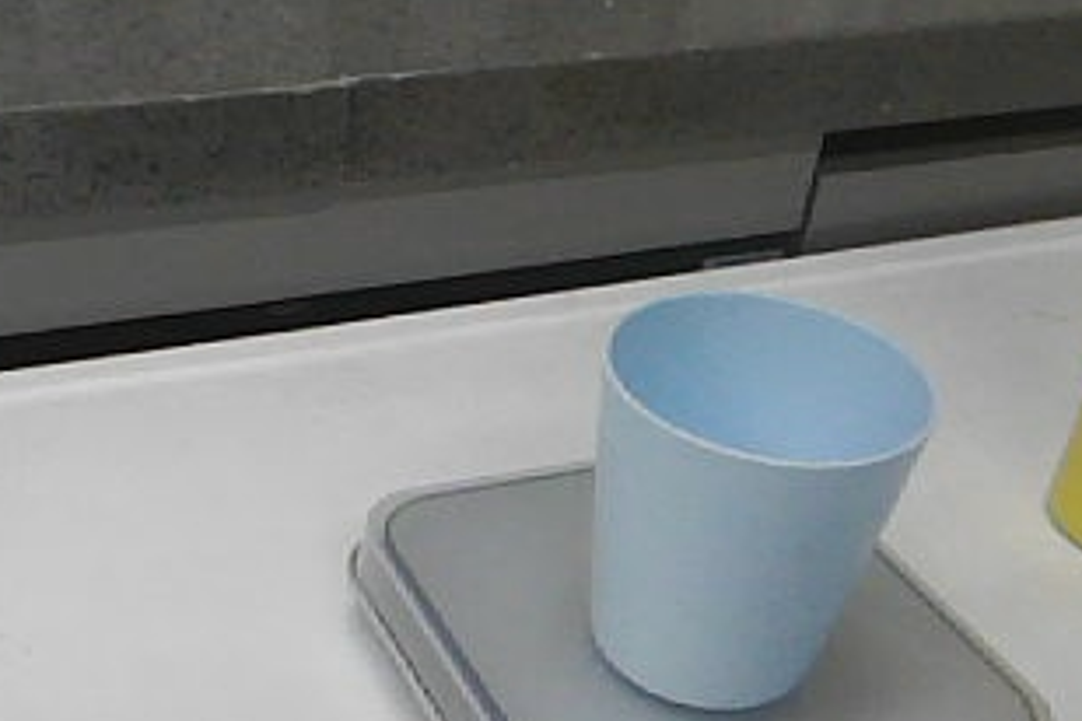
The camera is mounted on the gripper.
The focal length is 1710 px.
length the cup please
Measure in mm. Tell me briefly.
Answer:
Based on the photo, the length of the cup is estimated at 101mm.
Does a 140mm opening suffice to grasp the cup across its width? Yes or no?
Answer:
Yes
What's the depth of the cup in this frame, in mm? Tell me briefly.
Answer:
The camera sees the cup at a depth of 430mm.
